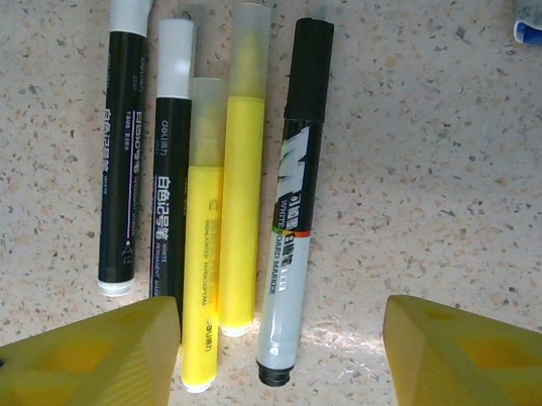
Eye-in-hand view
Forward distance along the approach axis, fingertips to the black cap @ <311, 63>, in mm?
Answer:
Roughly 82 millimetres ahead of the tips.
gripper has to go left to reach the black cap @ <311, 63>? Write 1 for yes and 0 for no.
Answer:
0
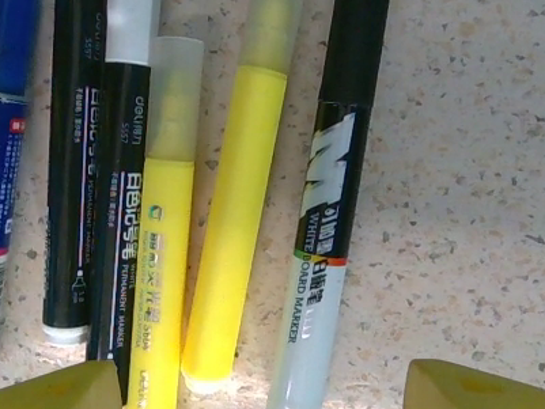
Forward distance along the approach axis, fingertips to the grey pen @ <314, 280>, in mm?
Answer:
Roughly 54 millimetres ahead of the tips.
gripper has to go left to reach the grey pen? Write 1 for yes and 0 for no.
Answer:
0
